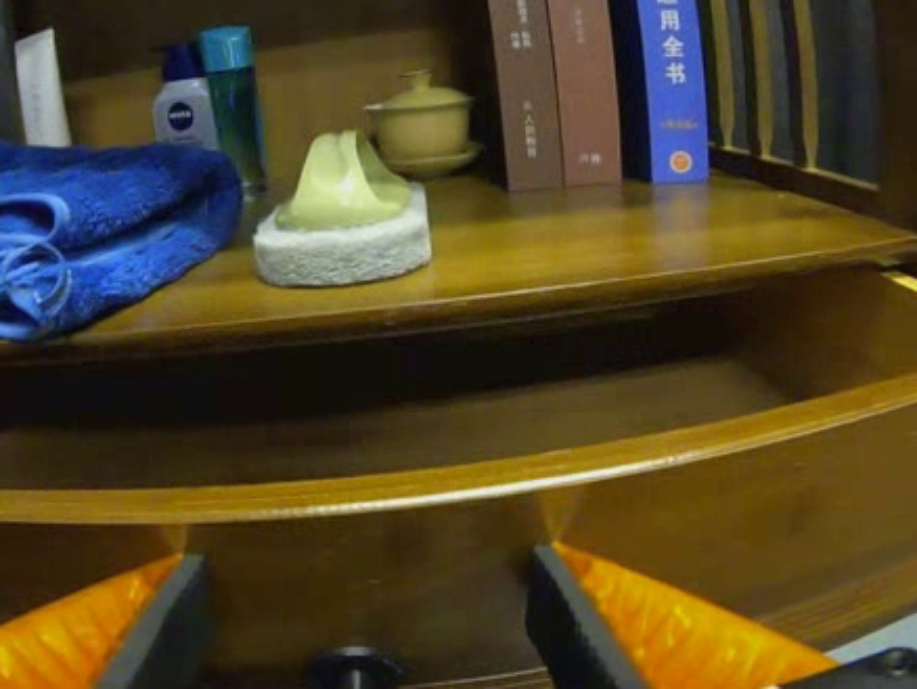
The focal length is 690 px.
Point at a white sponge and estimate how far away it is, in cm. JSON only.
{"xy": [308, 258], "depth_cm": 26.1}
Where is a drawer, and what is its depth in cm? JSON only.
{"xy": [781, 442], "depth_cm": 13.4}
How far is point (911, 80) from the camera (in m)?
0.211
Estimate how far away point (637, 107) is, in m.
0.387
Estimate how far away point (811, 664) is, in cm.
7.4
